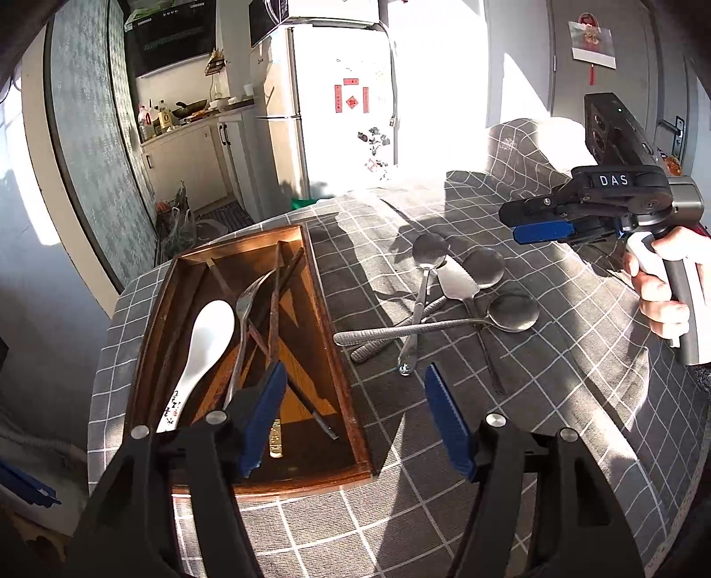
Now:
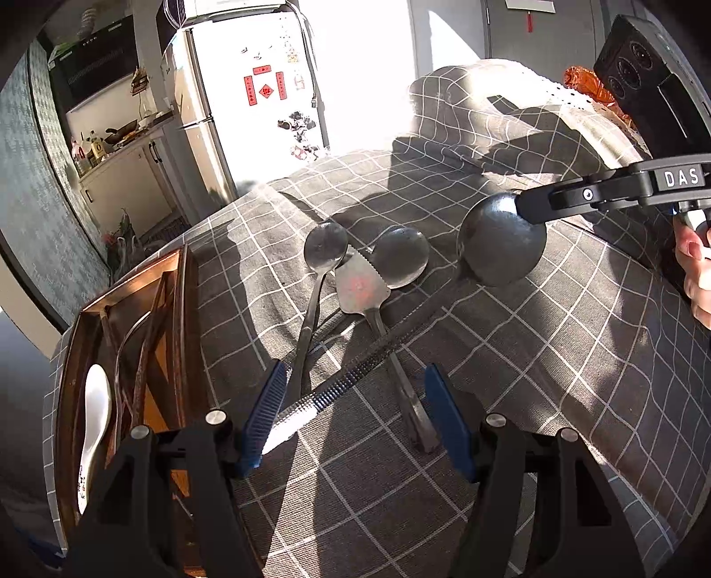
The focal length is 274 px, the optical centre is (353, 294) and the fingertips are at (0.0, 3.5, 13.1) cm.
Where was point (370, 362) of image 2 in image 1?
[467, 333]
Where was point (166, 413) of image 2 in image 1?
[299, 350]
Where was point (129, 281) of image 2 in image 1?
[242, 241]
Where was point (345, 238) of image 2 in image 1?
[446, 247]
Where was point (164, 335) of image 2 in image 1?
[289, 290]
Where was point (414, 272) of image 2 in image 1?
[494, 280]
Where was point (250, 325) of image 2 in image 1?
[371, 295]
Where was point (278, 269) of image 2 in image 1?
[390, 259]
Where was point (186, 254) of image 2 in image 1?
[308, 231]
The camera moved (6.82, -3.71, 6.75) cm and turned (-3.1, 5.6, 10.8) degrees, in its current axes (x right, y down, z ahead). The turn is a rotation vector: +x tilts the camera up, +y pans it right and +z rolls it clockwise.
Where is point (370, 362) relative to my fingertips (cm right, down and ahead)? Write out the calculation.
In image 1: (467, 333)
Lens distortion: too large to triangulate
Depth ~ 13.5 cm
Right of the camera = (x - centre x) * depth / focal length = (370 - 353) * 13.5 / 274 = 0.8 cm
Down from the camera = (y - centre y) * depth / focal length = (362 - 294) * 13.5 / 274 = 3.4 cm
Offset = (right, down, depth) - fingertips = (0.8, 3.4, 13.5) - (0.0, 3.5, 13.1) = (0.8, -0.1, 0.4) cm
If I closed now, would that point be between the fingertips? yes
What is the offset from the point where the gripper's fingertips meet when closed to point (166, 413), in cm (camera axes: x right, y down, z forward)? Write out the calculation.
In image 1: (299, 350)
Lens distortion: too large to triangulate
Depth ~ 13.8 cm
Right of the camera ~ -12.4 cm
Down from the camera ~ 7.9 cm
Offset = (right, down, depth) - fingertips = (-12.4, 7.9, 13.8) - (0.0, 3.5, 13.1) = (-12.4, 4.4, 0.7) cm
If I closed now, would that point be between the fingertips? no
